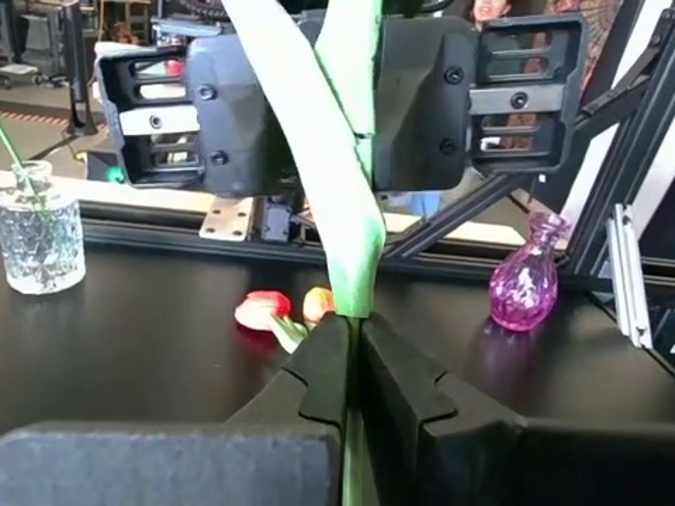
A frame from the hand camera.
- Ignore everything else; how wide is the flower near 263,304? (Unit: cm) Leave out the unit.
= 3.3
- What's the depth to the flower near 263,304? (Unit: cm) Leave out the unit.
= 38.6
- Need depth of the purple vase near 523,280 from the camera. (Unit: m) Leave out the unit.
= 0.425
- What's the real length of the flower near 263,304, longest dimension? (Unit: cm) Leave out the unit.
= 4.7
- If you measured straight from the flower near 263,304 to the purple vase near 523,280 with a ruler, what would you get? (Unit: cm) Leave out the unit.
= 24.3
